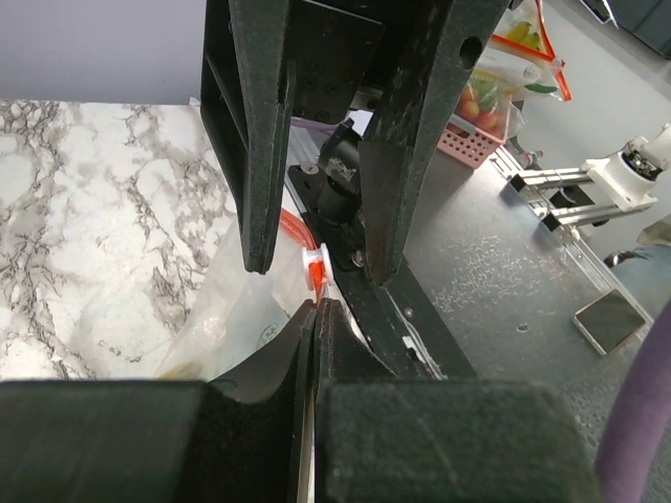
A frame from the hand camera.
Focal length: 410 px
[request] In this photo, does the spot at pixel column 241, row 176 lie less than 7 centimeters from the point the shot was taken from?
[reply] no
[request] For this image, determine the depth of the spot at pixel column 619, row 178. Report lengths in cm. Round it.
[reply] 97 centimeters
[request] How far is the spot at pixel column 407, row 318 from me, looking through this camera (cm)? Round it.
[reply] 55 centimeters
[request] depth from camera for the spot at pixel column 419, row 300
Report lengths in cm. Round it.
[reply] 57 centimeters
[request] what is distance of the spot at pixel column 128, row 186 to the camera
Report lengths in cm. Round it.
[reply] 51 centimeters
